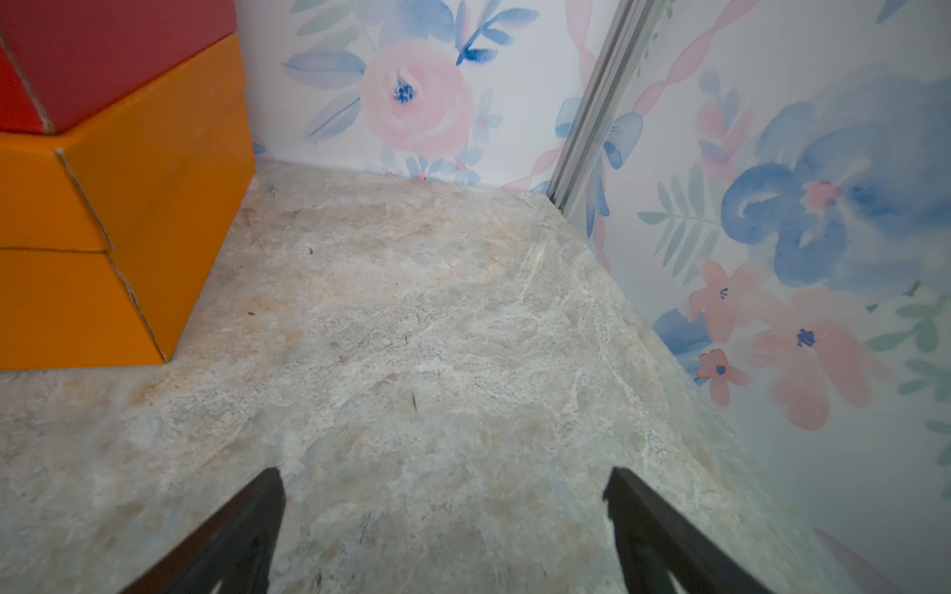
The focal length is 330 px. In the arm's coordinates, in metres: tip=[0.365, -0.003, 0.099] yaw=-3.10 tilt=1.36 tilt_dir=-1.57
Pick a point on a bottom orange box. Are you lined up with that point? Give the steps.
Bottom orange box: pixel (90, 308)
Where the gripper would land if lowered vertically: (418, 577)
Offset right in the picture ≈ -0.172 m
Offset up in the picture ≈ 0.077 m
Picture right, in the arm's axes = (cos(yaw), sin(yaw)) = (cos(-3.10), sin(-3.10)) = (-0.999, -0.042)
Picture up, in the arm's axes = (-sin(yaw), cos(yaw)) = (0.042, -0.999)
Move = offset right × picture right + offset up × picture up = -0.172 × (-0.999, -0.042) + 0.077 × (0.042, -0.999) = (0.175, -0.070) m
Goal = tip + move = (0.365, -0.003) + (0.175, -0.070) = (0.540, -0.073) m
Length of the move = √(0.175² + (-0.070)²) = 0.188 m
Lined up (within 0.02 m)? 0.188 ≥ 0.02, so no
